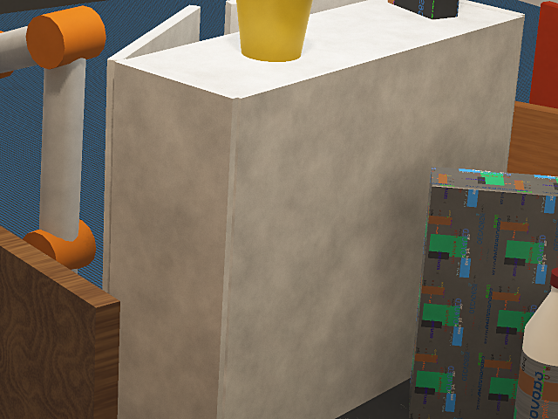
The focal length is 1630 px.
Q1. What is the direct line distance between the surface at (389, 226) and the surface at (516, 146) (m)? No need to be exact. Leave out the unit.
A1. 1.3

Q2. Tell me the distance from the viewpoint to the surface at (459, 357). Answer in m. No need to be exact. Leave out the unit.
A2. 1.8

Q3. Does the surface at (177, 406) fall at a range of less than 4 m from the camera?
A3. yes

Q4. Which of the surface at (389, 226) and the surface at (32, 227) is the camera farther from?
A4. surface at (32, 227)

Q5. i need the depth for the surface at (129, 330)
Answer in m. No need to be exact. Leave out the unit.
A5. 1.7

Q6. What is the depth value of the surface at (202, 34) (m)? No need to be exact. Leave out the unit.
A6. 6.6

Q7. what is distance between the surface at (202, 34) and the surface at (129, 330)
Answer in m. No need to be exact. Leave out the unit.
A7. 5.0

